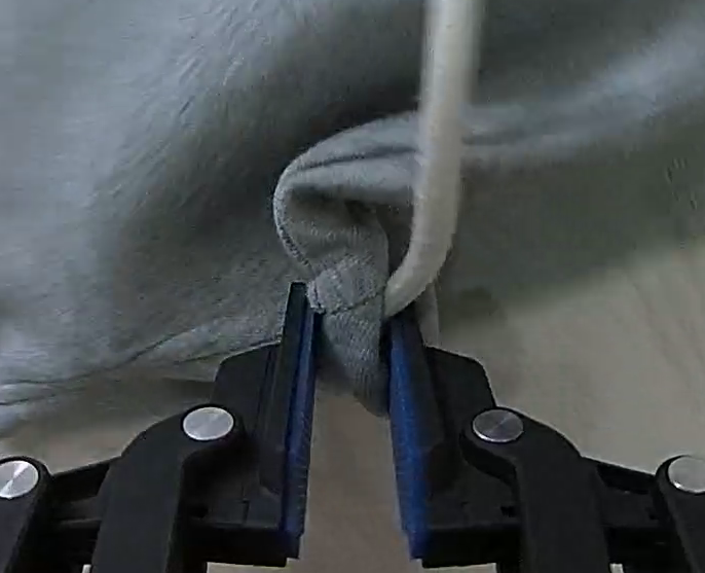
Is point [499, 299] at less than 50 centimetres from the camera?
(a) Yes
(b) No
a
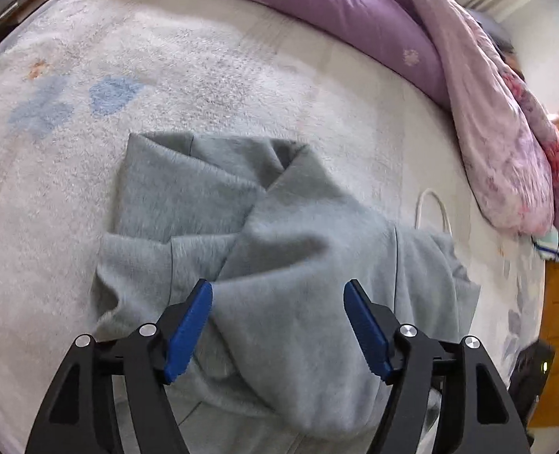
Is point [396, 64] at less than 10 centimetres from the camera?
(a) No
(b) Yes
a
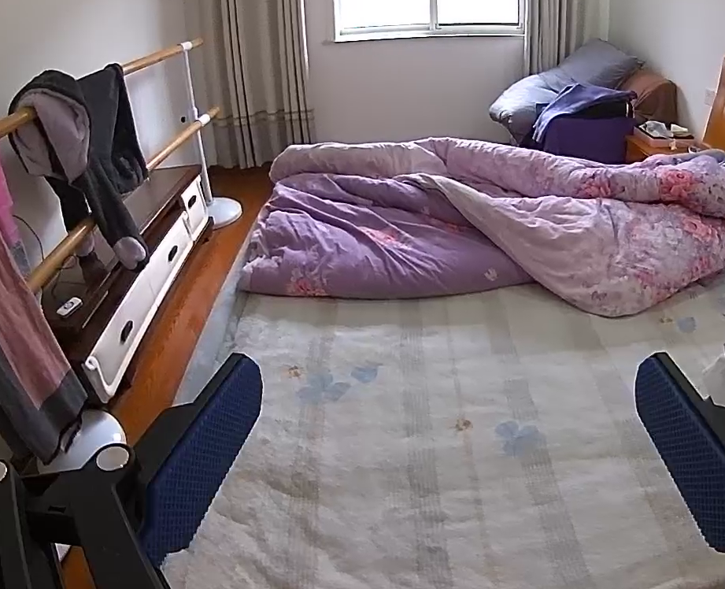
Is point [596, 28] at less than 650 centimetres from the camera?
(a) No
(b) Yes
b
